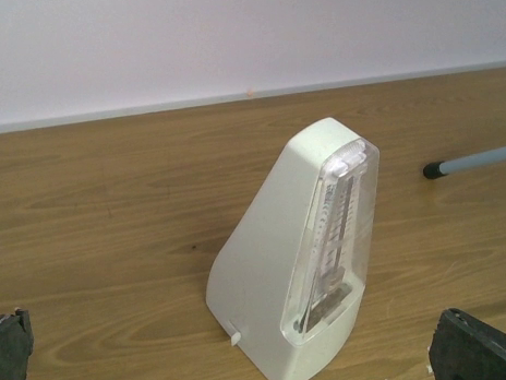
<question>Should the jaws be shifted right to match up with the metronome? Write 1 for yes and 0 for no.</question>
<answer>1</answer>
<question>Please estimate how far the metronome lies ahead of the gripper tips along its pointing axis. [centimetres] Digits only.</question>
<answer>13.7</answer>
